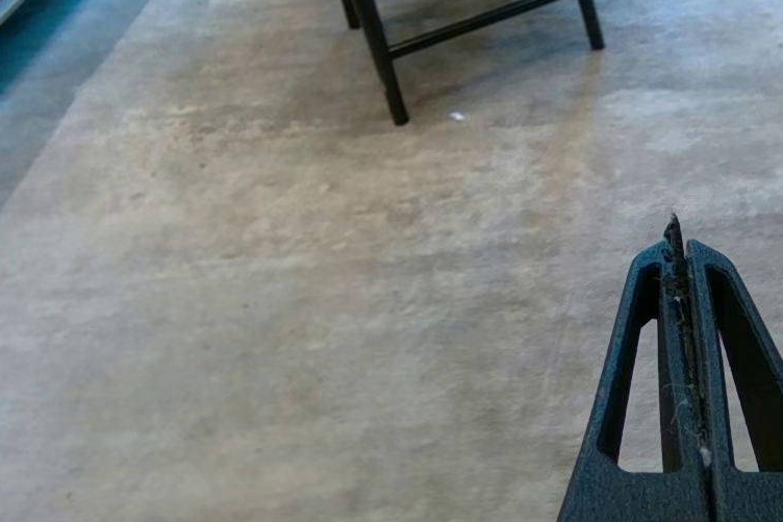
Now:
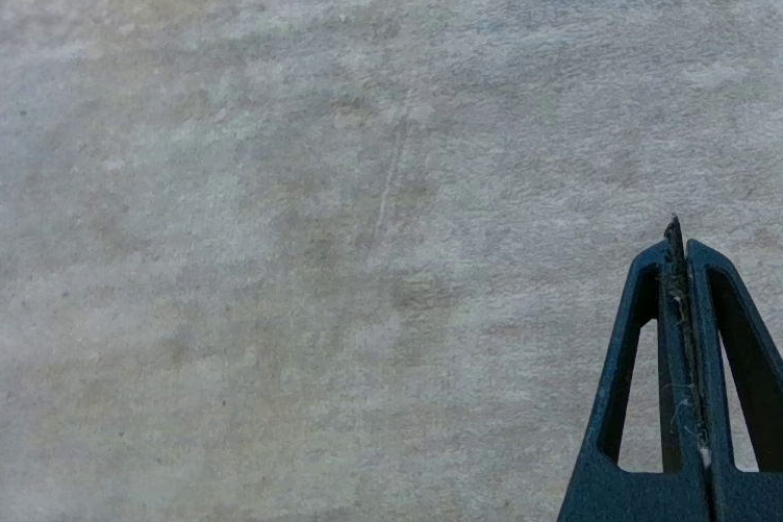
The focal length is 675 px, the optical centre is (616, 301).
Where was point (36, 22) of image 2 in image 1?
[268, 241]
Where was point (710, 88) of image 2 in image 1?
out of view
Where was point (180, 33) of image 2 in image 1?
[382, 250]
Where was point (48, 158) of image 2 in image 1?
[261, 340]
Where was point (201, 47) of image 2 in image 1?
[398, 260]
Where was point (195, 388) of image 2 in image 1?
out of view
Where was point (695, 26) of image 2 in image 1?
out of view
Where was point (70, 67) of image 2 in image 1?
[290, 272]
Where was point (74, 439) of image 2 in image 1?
out of view
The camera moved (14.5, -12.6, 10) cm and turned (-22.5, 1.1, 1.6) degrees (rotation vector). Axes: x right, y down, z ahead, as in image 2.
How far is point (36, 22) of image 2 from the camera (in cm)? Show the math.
Same point in image 1: (268, 241)
Lens distortion: small
Corrected for the turn = (268, 241) rotated by (22.5, -1.1, -1.6) degrees = (202, -42)
Parallax in x = 202 - 36 = 166 px
Pixels from centre = 202 - 616 = -414 px
Depth = (focal length × move right - pixels from centre × move ahead) / parallax = (675 × 14.5 - (-414) × 10) / 166 = (9787.5 - (-4140)) / 166 = 13927.5 / 166 = 83.9 cm
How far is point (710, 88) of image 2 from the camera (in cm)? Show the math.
Same point in image 1: out of view, so can't triangulate
Depth ≈ 72.6 cm
